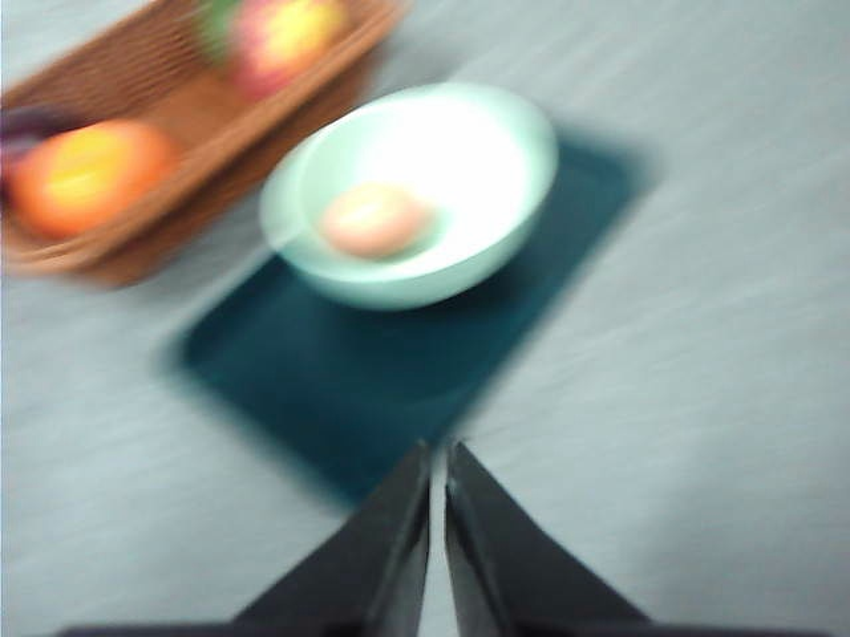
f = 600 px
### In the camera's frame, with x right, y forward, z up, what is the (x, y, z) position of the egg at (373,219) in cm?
(-3.3, 31.7, 5.2)

